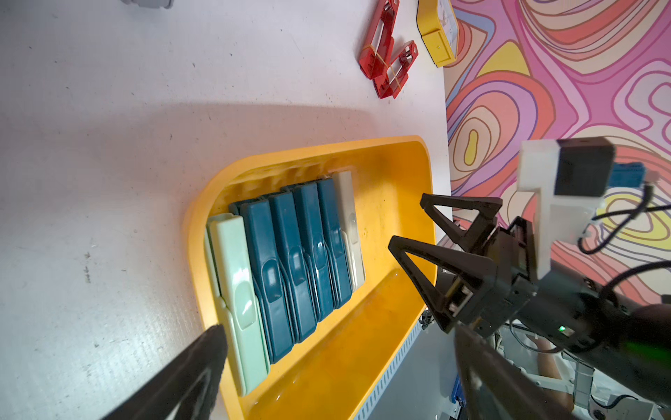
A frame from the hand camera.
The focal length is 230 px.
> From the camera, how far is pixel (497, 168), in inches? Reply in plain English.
Pixel (497, 168) sits 25.4 in from the camera.
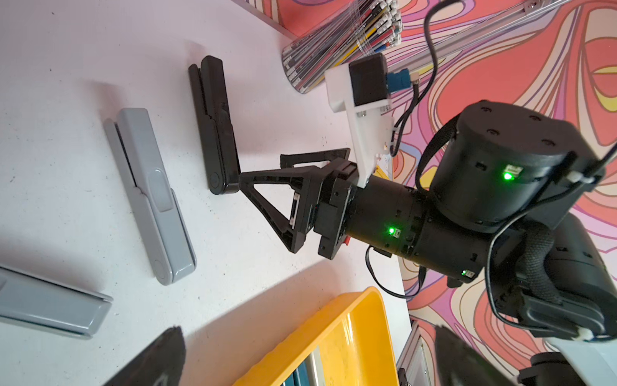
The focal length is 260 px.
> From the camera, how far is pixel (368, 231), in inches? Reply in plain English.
Pixel (368, 231) sits 8.7 in from the camera.
